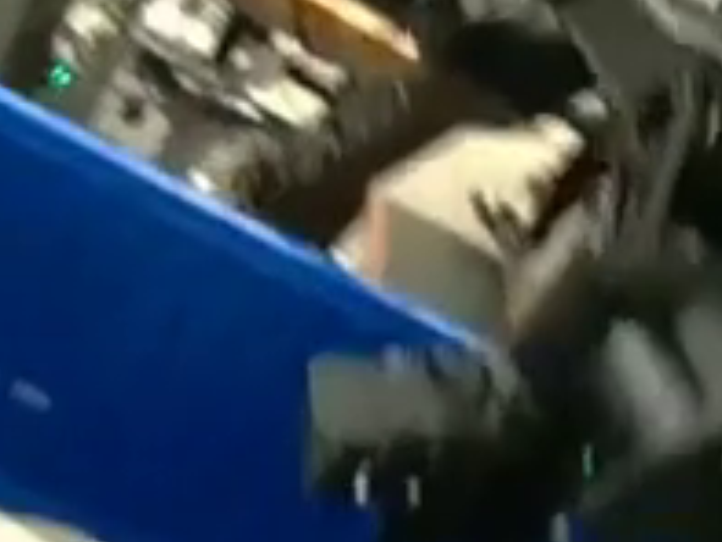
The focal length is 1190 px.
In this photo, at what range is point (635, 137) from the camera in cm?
42.3

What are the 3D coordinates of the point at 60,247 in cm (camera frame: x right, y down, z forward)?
(-16.0, -1.2, 62.8)

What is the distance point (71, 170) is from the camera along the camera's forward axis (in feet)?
2.010

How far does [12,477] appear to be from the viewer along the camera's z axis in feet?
2.209

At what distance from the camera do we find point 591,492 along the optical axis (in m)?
0.406

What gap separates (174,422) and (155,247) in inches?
4.14

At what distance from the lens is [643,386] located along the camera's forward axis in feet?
1.286

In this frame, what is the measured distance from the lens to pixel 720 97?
0.414 m

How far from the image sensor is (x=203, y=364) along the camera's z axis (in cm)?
65.0

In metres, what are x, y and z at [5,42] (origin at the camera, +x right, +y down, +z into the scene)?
(-0.602, -0.381, 2.030)

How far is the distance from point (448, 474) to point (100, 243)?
275mm

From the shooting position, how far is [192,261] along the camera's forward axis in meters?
0.629

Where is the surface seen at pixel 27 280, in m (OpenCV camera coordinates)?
(-0.180, 0.006, 0.636)

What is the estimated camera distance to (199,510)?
685 mm

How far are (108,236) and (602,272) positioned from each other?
304 millimetres

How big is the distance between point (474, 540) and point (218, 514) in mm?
278
